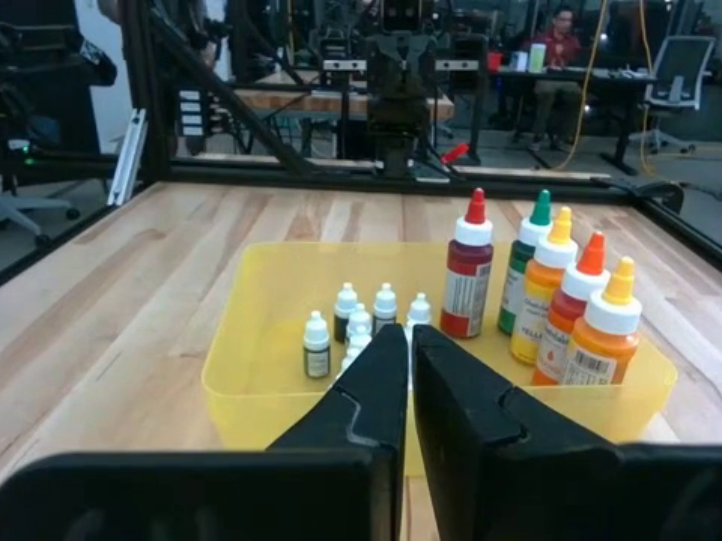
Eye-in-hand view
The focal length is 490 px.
How far forward must the end effector still travel before its fingertips draw even with the small white-capped bottle at column 318, row 332?
1) 15 inches 2) 8 inches
2
Operator check: the yellow tray at column 294, row 272 left or right of TCP?
1) left 2) right
1
Looking at the gripper, is the small white-capped bottle at column 318, row 332 off to its left or its right?
1) left 2) right
1
In the direction the gripper is pointing, how far off is the yellow tray at column 294, row 272?
1) 11 inches 2) 20 inches
1
